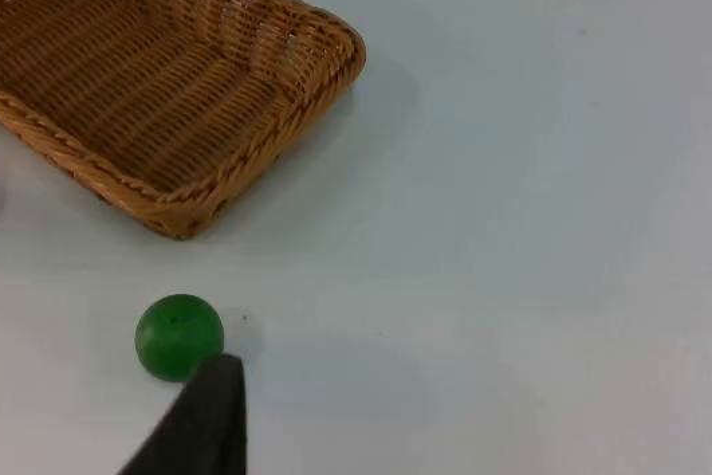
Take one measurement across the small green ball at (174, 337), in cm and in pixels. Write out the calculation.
Real size ≈ 4.3 cm
Edge pixels: (141, 364), (213, 308)
Apparent size = sqrt((213 - 141)^2 + (364 - 308)^2) = 91 px
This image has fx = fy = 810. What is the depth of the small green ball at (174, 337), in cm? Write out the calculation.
Distance from the camera = focal length * real size / apparent size = 810 * 4.3 / 91 = 38.3 cm
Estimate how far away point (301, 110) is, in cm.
45.0
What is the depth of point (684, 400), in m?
0.41
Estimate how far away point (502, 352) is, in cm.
42.8
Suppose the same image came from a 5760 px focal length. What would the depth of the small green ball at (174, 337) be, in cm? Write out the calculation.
Distance from the camera = focal length * real size / apparent size = 5760 * 4.3 / 91 = 272.2 cm
